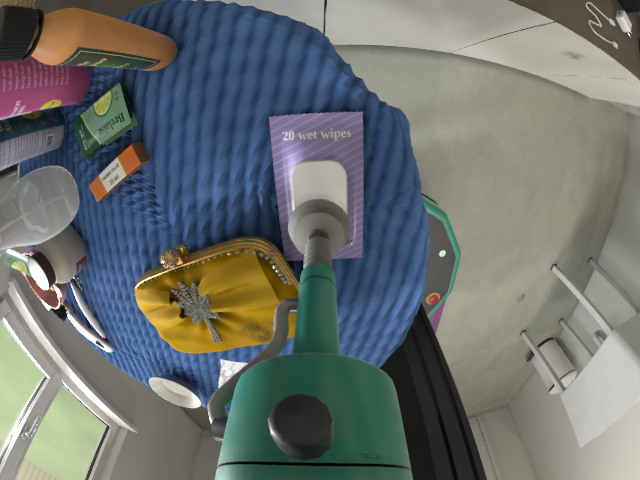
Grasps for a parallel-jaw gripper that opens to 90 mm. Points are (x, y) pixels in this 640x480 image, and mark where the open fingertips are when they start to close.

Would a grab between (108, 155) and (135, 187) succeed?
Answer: Yes

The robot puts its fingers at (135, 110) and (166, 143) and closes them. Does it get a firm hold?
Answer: No

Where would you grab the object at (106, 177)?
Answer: [[112, 153], [130, 188]]

